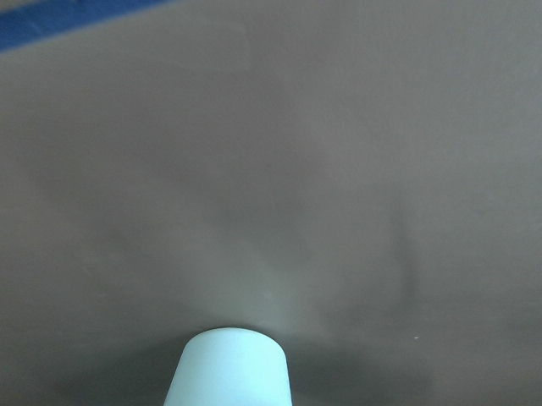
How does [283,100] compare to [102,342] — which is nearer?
[283,100]

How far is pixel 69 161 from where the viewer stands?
14.1 cm

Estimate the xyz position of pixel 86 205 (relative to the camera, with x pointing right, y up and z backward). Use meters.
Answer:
(-0.073, 0.000, -0.155)

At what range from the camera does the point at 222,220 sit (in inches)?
6.18

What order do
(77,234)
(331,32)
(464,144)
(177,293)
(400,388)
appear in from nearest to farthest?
(331,32), (464,144), (77,234), (177,293), (400,388)

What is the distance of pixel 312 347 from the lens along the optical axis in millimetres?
220

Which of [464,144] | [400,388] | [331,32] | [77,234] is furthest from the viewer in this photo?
[400,388]

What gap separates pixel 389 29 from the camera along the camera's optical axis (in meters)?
0.107

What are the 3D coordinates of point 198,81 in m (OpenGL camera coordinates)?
(-0.022, 0.037, -0.119)

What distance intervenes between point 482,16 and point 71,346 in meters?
0.253

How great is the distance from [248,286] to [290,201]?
5.7 centimetres

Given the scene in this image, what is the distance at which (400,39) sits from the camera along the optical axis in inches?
4.26

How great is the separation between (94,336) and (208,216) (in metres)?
0.122

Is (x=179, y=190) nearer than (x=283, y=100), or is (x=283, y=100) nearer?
(x=283, y=100)

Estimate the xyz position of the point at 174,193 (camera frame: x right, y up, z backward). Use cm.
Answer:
(-3.6, 0.5, -14.9)

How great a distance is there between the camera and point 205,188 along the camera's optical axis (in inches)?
5.76

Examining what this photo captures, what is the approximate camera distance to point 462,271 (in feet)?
0.560

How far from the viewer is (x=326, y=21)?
0.348ft

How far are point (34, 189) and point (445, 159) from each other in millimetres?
151

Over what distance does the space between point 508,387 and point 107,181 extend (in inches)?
10.18

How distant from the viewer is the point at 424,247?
0.162m

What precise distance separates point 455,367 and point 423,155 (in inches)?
6.13

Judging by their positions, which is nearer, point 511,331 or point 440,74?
point 440,74
